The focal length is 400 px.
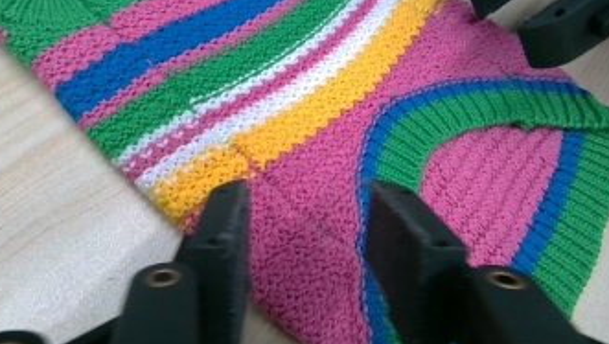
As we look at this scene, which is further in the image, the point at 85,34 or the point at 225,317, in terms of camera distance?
the point at 85,34

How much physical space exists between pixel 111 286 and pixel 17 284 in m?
0.025

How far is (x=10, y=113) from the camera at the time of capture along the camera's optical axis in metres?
0.127

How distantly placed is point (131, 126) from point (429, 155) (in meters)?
0.106

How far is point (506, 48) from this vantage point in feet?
0.609

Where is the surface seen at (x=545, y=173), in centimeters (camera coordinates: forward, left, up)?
(16.0, -9.2, -0.1)

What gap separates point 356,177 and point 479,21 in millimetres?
110

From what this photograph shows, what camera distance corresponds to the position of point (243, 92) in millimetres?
145

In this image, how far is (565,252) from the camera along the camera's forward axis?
0.144m

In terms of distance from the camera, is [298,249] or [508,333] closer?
[508,333]

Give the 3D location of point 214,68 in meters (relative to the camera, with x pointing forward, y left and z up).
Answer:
(0.147, 0.034, 0.038)

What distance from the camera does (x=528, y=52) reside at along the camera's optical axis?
0.509 feet

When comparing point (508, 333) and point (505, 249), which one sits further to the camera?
point (505, 249)

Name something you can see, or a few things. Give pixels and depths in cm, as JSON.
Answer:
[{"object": "sweater", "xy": [317, 105], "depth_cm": 14.9}]

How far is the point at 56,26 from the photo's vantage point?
5.47 inches

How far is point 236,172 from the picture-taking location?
0.128 metres

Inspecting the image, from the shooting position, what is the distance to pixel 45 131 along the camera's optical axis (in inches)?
5.00

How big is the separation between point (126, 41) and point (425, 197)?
0.122 metres
